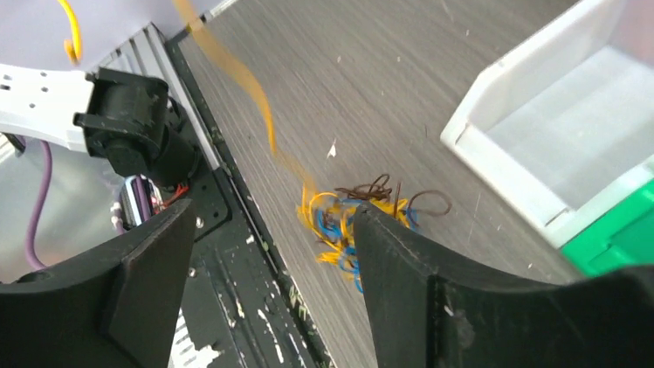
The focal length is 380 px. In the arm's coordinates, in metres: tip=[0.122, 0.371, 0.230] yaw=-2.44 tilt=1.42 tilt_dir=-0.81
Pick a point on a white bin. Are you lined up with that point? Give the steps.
White bin: pixel (549, 129)
Where the gripper would land if lowered straight down: (371, 302)
Error right in the picture ~ 0.170 m
Error up in the picture ~ 0.126 m
Picture right, in the arm's axes = (cos(yaw), sin(yaw)) = (cos(-2.44), sin(-2.44)) = (-0.764, -0.645)
Picture up, in the arm's axes = (-sin(yaw), cos(yaw)) = (0.645, -0.764)
Move = error right * picture right + error up * picture up = 0.170 * (-0.764, -0.645) + 0.126 * (0.645, -0.764) = (-0.049, -0.206) m
New position = tip + move = (0.122, 0.371) + (-0.049, -0.206) = (0.073, 0.165) m
Distance to move = sqrt((-0.049)**2 + (-0.206)**2) = 0.212 m
Lined up (within 0.02 m)? 0.212 >= 0.02, so no
